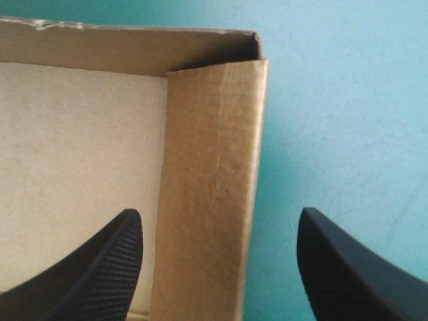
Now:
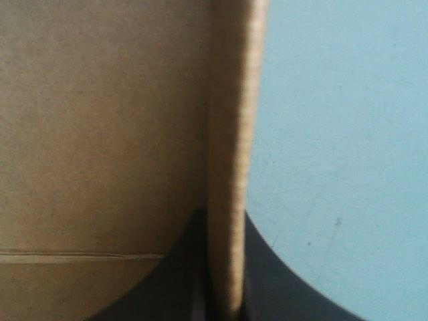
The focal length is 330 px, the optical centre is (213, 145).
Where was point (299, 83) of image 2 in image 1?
[346, 30]
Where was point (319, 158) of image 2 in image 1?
[395, 152]
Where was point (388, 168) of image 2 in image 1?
out of view
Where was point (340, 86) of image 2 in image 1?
[424, 16]
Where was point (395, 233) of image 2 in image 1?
out of view
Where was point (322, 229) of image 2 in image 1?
[410, 260]
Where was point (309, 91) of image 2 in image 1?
[366, 40]
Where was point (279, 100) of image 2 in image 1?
[314, 69]
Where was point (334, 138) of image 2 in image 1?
[419, 112]
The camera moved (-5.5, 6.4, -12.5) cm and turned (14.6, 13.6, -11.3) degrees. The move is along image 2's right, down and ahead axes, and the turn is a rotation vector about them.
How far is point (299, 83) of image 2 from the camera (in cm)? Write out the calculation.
In image 1: (346, 30)
Lens distortion: small
Corrected for the turn = (346, 30) rotated by (-14.6, -13.6, 11.3) degrees = (268, 140)
Shift in y = 140 - 83 = 57 px
Pixels from centre = 140 - 145 = -5 px
Depth = (focal length · move down - pixels from centre · move ahead) / shift = (330 · 6.4 - (-5) · (-12.5)) / 57 = (2112 - 62.5) / 57 = 2049.5 / 57 = 36.0 cm
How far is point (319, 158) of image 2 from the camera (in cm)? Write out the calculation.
In image 1: (395, 152)
Lens distortion: small
Corrected for the turn = (395, 152) rotated by (-14.6, -13.6, 11.3) degrees = (297, 261)
Shift in y = 261 - 158 = 103 px
Pixels from centre = 261 - 145 = 116 px
Depth = (focal length · move down - pixels from centre · move ahead) / shift = (330 · 6.4 - 116 · (-12.5)) / 103 = (2112 - (-1450)) / 103 = 3562 / 103 = 34.6 cm
